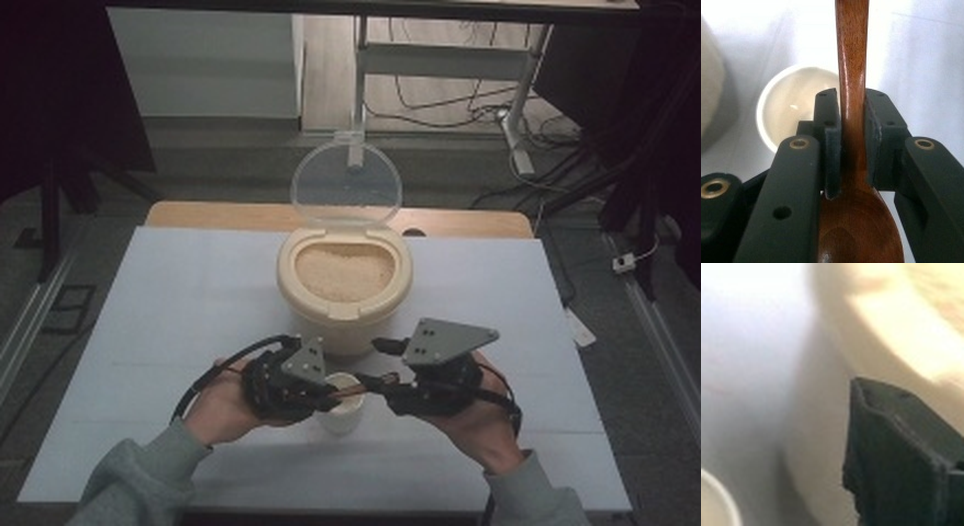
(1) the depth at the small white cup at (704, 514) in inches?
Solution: 8.5 inches
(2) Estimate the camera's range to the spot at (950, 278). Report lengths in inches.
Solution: 8.9 inches
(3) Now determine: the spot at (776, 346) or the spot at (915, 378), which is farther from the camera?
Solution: The spot at (776, 346)
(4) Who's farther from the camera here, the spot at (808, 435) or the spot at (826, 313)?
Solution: The spot at (808, 435)
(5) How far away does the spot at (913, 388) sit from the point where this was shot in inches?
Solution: 7.0 inches
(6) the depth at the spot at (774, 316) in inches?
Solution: 15.7 inches
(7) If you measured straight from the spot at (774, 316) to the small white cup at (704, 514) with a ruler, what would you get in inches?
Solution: 8.3 inches
